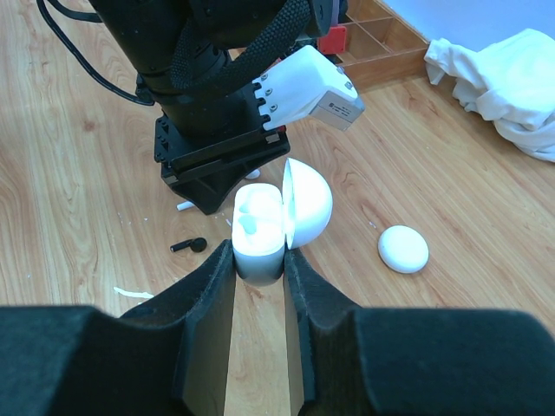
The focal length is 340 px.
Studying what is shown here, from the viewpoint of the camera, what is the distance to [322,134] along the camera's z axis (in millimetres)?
428

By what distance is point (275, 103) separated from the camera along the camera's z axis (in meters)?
0.240

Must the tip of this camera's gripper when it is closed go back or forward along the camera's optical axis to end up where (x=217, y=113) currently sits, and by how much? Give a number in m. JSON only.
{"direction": "forward", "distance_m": 0.076}

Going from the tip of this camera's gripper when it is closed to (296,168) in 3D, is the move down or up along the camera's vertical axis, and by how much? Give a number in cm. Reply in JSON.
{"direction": "up", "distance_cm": 3.4}

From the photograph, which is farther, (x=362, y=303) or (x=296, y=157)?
(x=296, y=157)

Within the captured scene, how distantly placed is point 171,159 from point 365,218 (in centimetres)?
21.7

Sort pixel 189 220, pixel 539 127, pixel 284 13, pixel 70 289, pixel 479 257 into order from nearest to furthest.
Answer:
pixel 284 13 → pixel 70 289 → pixel 189 220 → pixel 479 257 → pixel 539 127

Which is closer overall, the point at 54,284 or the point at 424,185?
the point at 54,284

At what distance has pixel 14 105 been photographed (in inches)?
14.81

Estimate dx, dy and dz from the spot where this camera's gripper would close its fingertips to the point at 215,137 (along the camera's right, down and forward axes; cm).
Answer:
(-3.5, -6.7, 8.6)

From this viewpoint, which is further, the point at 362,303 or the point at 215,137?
the point at 362,303

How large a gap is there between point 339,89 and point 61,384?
228 mm

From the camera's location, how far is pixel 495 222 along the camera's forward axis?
391 millimetres

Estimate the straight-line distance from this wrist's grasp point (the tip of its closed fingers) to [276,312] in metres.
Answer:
0.160

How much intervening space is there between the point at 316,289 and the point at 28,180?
0.346m

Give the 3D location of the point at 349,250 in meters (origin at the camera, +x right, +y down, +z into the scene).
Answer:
(0.074, 0.045, 0.338)

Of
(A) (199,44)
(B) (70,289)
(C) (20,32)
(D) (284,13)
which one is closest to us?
(D) (284,13)

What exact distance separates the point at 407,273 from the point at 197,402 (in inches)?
11.59

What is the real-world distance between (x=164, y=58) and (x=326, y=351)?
7.22 inches

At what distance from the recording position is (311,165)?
0.395 m

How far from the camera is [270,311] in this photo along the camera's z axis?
29.1 cm

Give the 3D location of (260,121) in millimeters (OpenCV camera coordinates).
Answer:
(-10, -58, 234)

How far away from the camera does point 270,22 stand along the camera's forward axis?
154 mm

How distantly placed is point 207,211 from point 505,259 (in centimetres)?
32.1

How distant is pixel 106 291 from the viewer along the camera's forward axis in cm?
27.8

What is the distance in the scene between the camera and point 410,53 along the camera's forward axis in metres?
0.488

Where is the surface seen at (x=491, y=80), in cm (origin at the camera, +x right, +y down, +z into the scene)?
(27.0, -15.7, 41.7)
